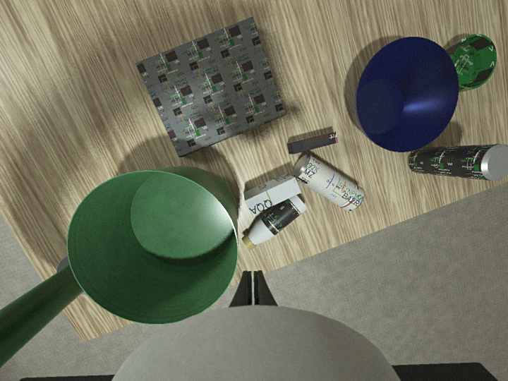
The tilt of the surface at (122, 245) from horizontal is 89 degrees.
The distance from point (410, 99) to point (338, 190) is 22 centimetres.
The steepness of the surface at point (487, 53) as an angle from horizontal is 89 degrees.
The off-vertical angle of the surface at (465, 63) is 90 degrees.
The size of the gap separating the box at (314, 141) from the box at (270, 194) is 4 centimetres.
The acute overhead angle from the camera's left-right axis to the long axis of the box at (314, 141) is 14 degrees.
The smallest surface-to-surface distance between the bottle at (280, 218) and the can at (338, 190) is 2 centimetres.
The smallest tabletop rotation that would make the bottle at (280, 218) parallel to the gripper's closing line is 39 degrees.
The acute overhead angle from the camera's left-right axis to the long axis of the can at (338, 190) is 31 degrees.
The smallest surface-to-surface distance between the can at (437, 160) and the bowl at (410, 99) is 3 centimetres.
